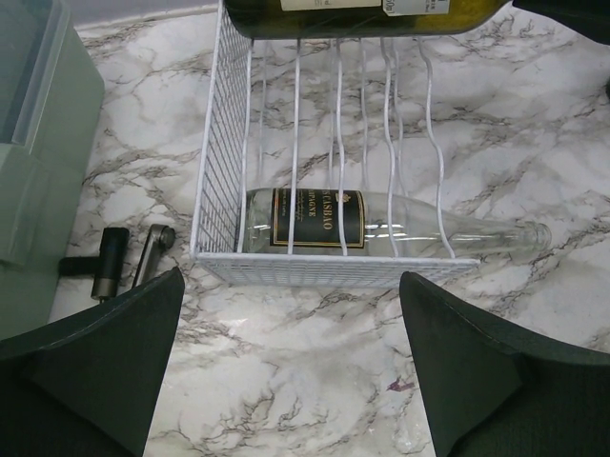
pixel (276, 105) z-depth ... 17.9 in
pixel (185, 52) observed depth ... 18.6 in
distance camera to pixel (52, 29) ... 13.3 in
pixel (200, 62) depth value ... 18.4 in
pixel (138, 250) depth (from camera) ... 15.8 in
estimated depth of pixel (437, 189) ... 16.7 in
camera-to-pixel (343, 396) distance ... 14.5 in
